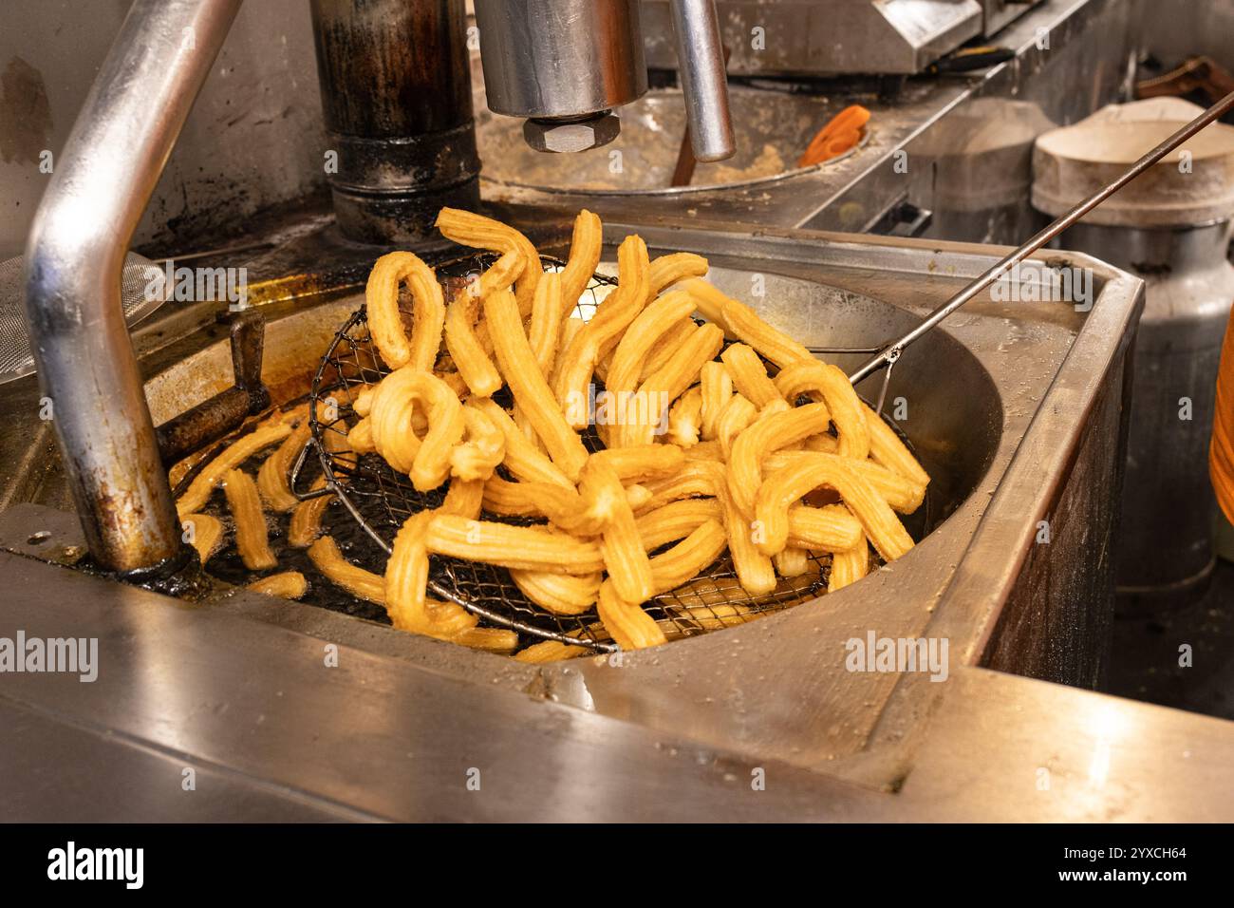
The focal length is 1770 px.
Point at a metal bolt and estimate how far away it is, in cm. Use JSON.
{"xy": [571, 132], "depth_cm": 100.6}
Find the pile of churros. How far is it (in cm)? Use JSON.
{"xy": [574, 500], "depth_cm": 97.6}
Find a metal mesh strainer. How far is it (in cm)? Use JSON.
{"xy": [489, 580], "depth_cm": 106.6}
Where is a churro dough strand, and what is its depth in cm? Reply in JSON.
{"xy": [531, 386], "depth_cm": 107.7}
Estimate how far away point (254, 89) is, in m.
1.49
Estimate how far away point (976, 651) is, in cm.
85.4
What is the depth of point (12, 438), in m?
1.09
